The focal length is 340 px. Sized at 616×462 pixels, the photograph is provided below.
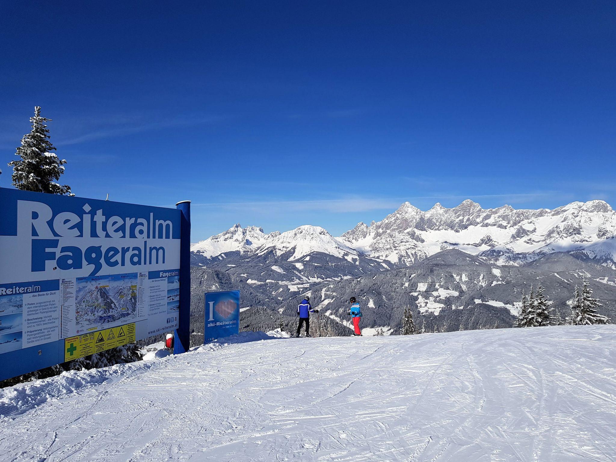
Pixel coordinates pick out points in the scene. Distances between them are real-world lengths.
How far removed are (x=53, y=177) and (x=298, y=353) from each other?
12.7 metres

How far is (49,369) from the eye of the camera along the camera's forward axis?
1123 cm

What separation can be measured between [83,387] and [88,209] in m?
4.04

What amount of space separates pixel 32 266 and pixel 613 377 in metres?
11.6

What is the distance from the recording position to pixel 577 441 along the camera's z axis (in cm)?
404

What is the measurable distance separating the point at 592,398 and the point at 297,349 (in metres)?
6.59

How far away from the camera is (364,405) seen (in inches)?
209

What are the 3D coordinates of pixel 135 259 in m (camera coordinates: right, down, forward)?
(-4.82, 0.79, 9.41)

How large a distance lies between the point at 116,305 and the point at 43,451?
17.4 feet

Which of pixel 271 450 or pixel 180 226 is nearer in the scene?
pixel 271 450

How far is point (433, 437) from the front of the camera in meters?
4.18

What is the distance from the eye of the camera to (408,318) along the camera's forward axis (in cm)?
3928

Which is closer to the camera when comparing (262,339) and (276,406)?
(276,406)

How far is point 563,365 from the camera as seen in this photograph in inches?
283

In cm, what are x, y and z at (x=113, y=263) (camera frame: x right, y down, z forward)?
(-503, 83, 873)

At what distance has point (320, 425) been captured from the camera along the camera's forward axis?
4562mm

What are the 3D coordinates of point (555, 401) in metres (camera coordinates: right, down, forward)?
(3.87, 2.66, 5.27)

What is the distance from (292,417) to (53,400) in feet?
13.2

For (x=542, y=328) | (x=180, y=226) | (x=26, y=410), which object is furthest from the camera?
(x=542, y=328)

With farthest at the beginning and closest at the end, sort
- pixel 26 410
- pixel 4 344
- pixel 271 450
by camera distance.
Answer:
1. pixel 4 344
2. pixel 26 410
3. pixel 271 450

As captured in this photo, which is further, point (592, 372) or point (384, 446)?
point (592, 372)

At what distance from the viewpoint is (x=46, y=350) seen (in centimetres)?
716

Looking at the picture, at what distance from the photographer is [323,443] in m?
4.07
